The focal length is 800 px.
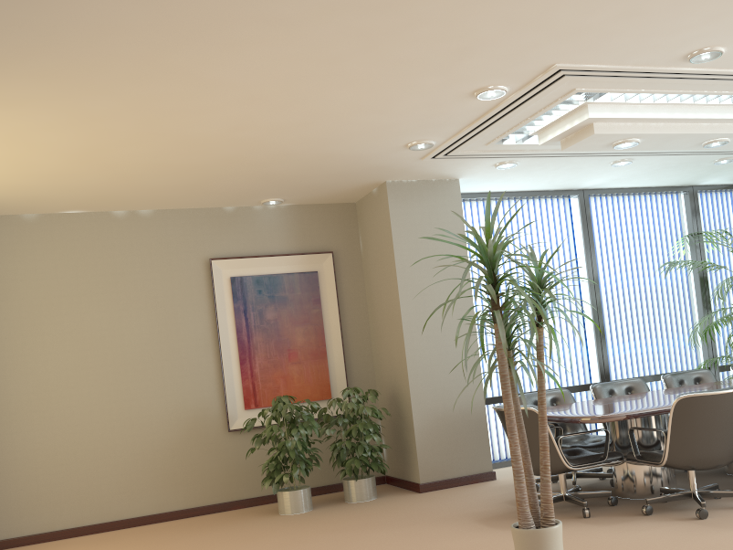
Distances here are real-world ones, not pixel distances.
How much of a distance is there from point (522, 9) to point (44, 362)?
5450 mm

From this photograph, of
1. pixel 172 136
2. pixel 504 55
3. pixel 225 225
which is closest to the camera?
pixel 504 55

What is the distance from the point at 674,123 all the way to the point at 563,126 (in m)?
0.93

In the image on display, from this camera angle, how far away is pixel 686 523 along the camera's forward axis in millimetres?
5133

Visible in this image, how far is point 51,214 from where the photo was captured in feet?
25.5

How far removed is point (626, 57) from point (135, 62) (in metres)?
3.00

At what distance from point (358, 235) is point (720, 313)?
4.86m

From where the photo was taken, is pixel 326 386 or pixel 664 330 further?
pixel 664 330

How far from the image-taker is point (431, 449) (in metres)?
7.69

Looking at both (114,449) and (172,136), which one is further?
(114,449)

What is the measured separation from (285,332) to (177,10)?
186 inches

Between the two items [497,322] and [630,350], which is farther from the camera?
[630,350]

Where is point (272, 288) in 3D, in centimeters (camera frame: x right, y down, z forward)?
(-96, 14, 833)

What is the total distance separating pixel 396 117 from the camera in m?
5.96

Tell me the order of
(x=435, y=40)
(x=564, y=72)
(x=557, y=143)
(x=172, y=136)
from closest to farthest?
(x=435, y=40) < (x=564, y=72) < (x=172, y=136) < (x=557, y=143)

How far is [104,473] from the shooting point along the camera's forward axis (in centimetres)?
757

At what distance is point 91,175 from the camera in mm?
6635

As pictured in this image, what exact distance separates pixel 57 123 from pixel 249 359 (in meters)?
3.44

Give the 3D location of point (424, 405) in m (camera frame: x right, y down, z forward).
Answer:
(0.57, 1.26, 7.74)

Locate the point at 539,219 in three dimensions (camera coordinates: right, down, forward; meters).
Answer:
(2.00, -0.63, 9.34)

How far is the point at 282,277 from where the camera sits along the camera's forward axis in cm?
838

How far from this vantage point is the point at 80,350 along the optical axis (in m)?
7.67

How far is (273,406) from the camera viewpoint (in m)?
7.21
